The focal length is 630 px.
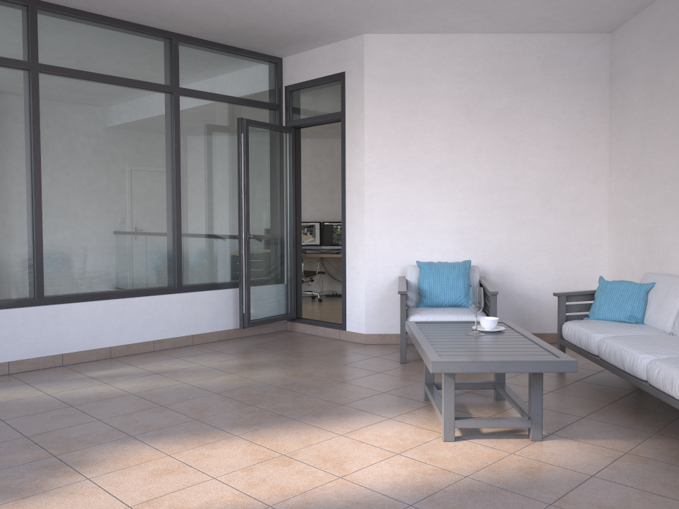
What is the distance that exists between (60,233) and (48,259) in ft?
0.76

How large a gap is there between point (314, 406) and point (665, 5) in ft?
13.1

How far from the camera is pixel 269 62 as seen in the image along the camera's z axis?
257 inches

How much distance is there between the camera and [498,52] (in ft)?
18.9

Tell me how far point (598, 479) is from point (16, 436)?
116 inches

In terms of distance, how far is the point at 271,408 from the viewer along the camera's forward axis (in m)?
3.88

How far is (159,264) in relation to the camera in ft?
18.8

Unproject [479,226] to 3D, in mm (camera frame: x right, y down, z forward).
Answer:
(1312, -262, 5857)

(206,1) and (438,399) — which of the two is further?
(206,1)

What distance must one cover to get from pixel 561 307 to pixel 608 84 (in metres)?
2.34

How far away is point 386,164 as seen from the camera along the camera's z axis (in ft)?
19.2

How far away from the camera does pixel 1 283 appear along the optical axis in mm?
4813

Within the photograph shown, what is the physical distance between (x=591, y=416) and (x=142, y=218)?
398 centimetres

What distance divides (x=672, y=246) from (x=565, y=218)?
1.24m

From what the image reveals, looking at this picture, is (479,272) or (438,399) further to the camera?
(479,272)

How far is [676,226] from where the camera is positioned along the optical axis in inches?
183

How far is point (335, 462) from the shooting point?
9.84 ft

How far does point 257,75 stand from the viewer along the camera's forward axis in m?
6.44

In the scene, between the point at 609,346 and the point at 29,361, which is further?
the point at 29,361

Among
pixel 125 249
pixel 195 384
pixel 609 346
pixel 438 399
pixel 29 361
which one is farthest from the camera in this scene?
pixel 125 249

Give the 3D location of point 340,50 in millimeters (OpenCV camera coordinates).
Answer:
(7, -1967, 6010)

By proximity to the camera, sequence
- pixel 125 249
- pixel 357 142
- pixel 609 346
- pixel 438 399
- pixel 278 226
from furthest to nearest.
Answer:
pixel 278 226
pixel 357 142
pixel 125 249
pixel 609 346
pixel 438 399

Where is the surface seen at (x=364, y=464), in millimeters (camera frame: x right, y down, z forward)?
(120, 994, 2958)
